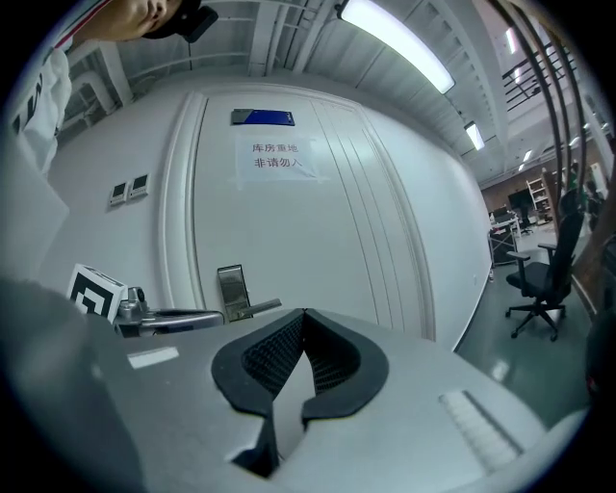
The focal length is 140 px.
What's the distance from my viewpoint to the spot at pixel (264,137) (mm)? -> 493
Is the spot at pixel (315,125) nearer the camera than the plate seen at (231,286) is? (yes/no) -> no
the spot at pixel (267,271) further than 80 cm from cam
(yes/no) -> no
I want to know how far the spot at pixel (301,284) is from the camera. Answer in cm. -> 43.7
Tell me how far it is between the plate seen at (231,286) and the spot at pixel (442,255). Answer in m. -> 1.144
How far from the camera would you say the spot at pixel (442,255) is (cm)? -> 73.9
